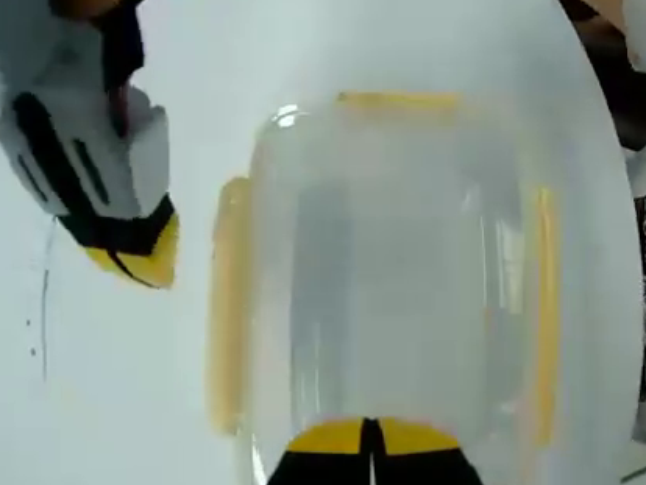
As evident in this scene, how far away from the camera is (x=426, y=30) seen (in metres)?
0.24

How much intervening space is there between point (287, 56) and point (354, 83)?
0.07 m

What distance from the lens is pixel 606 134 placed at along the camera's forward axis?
191 millimetres

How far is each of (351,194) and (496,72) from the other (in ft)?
0.54

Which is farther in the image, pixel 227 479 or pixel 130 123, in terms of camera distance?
pixel 227 479

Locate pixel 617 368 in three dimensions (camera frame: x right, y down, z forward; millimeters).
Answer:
(209, 89, 152)

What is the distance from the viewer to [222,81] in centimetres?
26.2

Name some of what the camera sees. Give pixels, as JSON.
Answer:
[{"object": "white table", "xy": [92, 407]}, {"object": "clear storage box", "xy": [389, 283]}]

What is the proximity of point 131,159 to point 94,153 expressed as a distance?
13mm

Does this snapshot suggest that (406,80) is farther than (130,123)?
Yes

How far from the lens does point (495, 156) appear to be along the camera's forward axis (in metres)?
0.20

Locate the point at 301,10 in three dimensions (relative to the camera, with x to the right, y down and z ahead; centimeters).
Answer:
(-2.9, -23.2, 27.0)

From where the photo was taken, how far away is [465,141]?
0.686 ft

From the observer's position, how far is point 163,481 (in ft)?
0.64

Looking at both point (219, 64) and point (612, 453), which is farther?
point (219, 64)

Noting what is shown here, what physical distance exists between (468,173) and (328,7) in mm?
219

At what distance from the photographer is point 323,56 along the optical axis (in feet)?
0.81

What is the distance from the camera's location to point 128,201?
0.09 meters
